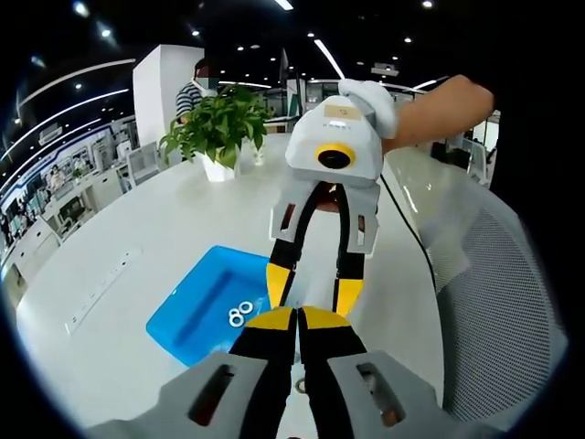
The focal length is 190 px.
Going straight from the spot at column 162, row 113 to the blue container at column 187, row 316 covers 3.13 m.
Taking the spot at column 324, row 313 as the reference, the blue container at column 187, row 316 is farther away by 0.11 m.
Seen from the camera, the spot at column 213, row 133 lies at a depth of 0.51 m.
The estimated distance from the spot at column 180, row 262 to the spot at column 220, row 123 is 0.39 m.
